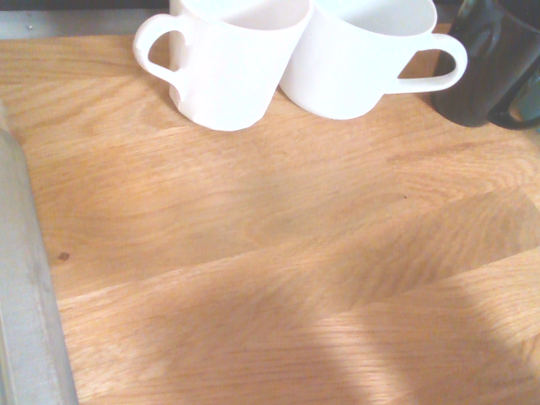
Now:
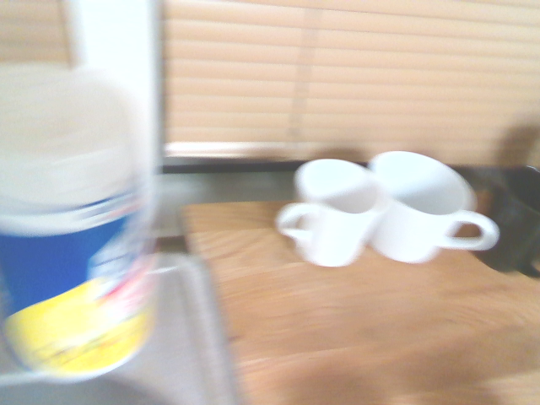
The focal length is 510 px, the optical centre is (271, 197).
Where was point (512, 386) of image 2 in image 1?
[486, 280]
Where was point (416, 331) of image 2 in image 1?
[353, 215]
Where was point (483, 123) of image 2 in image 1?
out of view
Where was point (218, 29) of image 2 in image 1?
out of view
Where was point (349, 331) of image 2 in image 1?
[256, 225]
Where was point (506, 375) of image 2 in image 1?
[478, 266]
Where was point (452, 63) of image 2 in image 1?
out of view
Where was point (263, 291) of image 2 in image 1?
[116, 176]
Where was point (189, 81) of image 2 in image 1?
out of view
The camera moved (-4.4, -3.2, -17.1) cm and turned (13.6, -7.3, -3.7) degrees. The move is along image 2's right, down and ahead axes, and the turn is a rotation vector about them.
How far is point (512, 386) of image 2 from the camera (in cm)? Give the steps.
In image 1: (486, 280)
Lens distortion: small
With the camera's turn undone = (486, 280) rotated by (-13.6, 7.3, 3.7) degrees = (577, 441)
Shift in x = 577 - 512 = 65 px
Pixels from centre = 577 - 271 = 306 px
Depth = (focal length · move right - pixels from centre · move ahead) / shift = (510 · (-4.4) - 306 · (-17.1)) / 65 = (-2244 - (-5232.6)) / 65 = 2988.6 / 65 = 46.0 cm
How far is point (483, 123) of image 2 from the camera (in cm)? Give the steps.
In image 1: out of view, so can't triangulate
Depth by eye ≈ 67.7 cm
